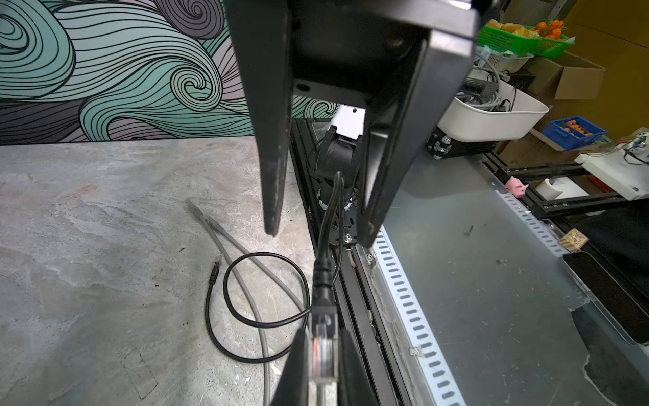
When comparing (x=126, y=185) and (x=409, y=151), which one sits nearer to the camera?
(x=409, y=151)

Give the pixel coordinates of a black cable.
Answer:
[325, 225]

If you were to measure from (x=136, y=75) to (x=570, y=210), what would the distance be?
103.6cm

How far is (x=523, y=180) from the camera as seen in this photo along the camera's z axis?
0.591 metres

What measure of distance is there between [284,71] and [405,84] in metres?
0.045

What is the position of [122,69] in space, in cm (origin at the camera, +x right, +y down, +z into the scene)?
(-42.7, -28.2, 49.3)

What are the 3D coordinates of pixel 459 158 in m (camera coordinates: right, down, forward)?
(0.386, -0.128, 0.629)

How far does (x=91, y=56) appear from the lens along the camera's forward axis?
466 millimetres

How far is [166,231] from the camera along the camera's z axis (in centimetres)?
39.5

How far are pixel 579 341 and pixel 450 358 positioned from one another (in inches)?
9.03

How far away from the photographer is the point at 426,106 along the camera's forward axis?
0.082 metres

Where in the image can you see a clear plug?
(323, 354)

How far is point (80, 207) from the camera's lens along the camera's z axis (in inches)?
15.96

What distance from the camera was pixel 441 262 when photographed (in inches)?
16.43

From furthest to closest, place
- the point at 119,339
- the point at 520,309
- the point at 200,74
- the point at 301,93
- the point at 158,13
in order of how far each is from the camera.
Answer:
1. the point at 200,74
2. the point at 158,13
3. the point at 520,309
4. the point at 119,339
5. the point at 301,93

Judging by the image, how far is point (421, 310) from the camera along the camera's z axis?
1.174ft

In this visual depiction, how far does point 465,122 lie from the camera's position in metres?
0.511

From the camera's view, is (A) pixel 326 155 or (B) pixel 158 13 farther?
(B) pixel 158 13

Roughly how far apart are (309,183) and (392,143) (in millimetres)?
423
